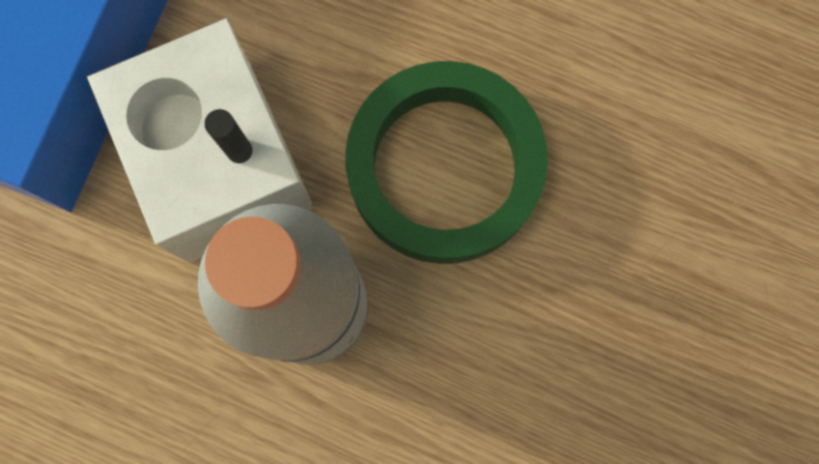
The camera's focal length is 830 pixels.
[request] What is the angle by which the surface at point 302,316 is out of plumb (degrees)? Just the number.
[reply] 27
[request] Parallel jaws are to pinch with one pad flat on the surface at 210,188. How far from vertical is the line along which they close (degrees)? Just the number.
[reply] 0
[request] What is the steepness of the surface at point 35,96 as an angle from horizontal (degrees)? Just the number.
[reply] 0
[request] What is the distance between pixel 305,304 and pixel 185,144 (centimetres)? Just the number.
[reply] 13.4
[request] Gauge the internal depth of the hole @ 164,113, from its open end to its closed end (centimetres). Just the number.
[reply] 2.4
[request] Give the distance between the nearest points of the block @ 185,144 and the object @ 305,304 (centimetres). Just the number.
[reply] 1.8
